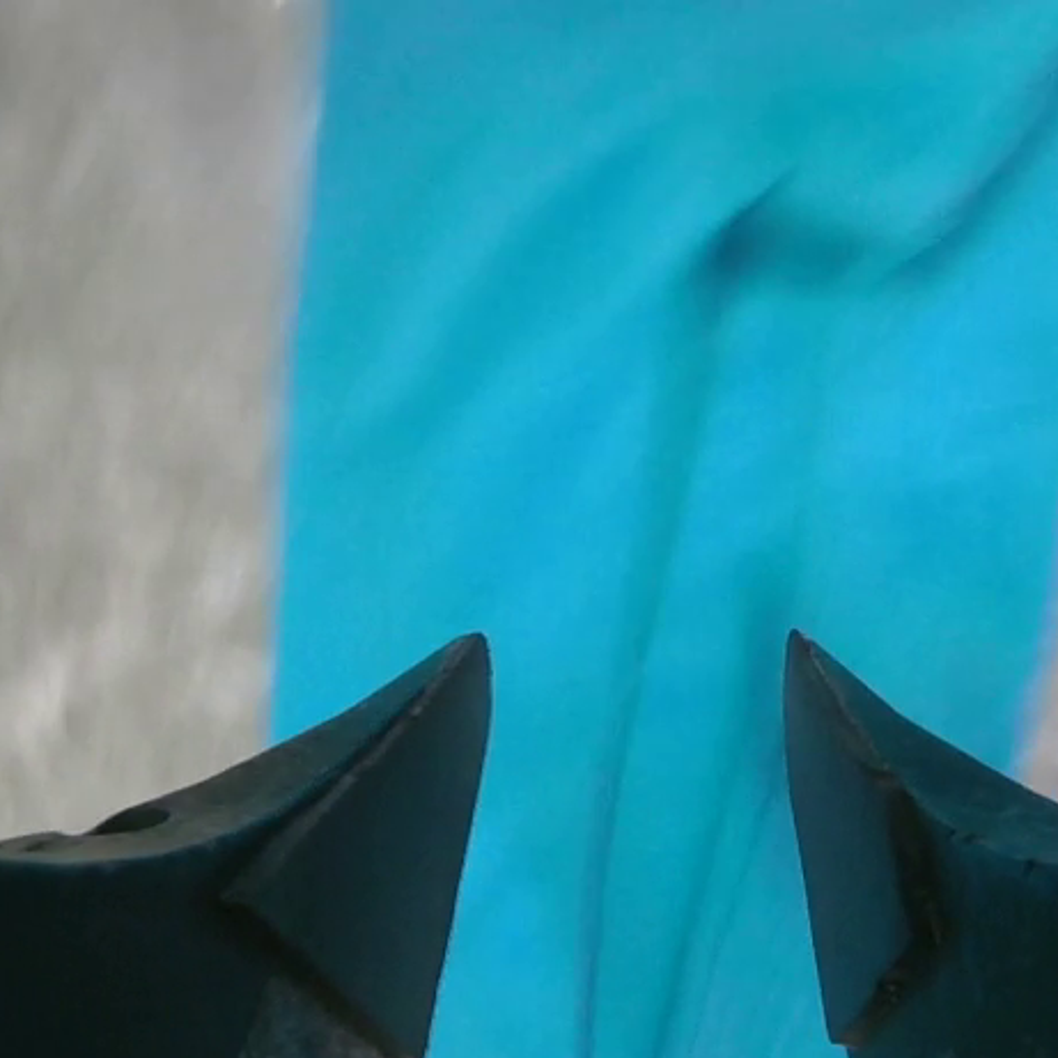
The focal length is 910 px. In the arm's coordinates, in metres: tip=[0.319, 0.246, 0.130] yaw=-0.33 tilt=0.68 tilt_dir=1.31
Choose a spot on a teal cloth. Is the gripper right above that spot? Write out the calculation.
Teal cloth: at (705, 308)
Where the gripper would land: (674, 533)
Offset right in the image ≈ 0.009 m
Offset up in the image ≈ 0.062 m
Image right, in the arm's axes = (cos(yaw), sin(yaw)) = (cos(-0.33), sin(-0.33)) = (0.946, -0.324)
Image up, in the arm's axes = (-sin(yaw), cos(yaw)) = (0.324, 0.946)
Move = offset right × image right + offset up × image up = 0.009 × (0.946, -0.324) + 0.062 × (0.324, 0.946) = (0.029, 0.056) m
New position = tip + move = (0.319, 0.246) + (0.029, 0.056) = (0.348, 0.302) m
Length of the move = √(0.029² + 0.056²) = 0.063 m
Lined up (within 0.02 m)? 0.063 ≥ 0.02, so no
